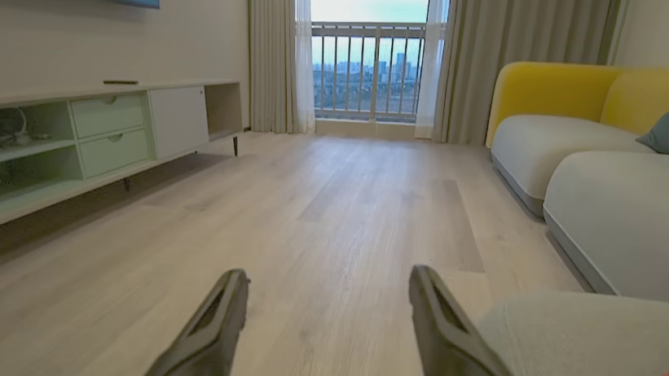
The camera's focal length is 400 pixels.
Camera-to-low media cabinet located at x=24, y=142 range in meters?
About 1.27 m.
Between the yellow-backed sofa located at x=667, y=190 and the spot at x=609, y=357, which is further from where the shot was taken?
The yellow-backed sofa located at x=667, y=190.
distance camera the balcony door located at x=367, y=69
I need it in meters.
About 3.95 m.
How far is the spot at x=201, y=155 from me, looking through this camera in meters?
About 2.81 m.
